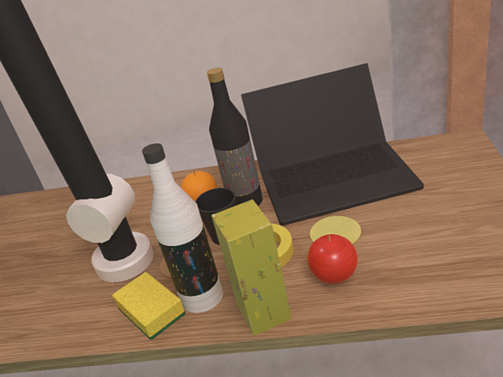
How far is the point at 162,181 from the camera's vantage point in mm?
748

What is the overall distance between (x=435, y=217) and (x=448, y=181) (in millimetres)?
119

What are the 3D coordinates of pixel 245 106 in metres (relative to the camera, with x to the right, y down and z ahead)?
(-0.013, -0.187, 1.171)

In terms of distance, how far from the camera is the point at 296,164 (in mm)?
1179

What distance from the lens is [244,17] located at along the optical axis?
9.850 feet

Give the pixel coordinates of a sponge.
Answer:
(148, 305)

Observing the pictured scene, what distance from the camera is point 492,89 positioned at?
1.918 m

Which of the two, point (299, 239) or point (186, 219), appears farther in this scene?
point (299, 239)

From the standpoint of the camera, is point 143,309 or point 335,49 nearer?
point 143,309

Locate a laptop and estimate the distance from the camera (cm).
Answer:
(324, 145), 118.4 cm

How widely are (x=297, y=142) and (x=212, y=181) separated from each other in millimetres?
223

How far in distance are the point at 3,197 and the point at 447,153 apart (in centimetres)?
110.1

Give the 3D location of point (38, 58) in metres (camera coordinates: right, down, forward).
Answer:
(-0.322, -0.196, 0.774)

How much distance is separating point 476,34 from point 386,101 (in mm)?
1247

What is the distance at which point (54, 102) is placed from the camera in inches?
31.71

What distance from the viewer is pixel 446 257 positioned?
86.7cm

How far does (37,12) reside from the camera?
2.734m

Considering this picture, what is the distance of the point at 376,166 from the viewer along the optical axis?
1.108 m

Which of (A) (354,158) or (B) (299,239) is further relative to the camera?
(A) (354,158)
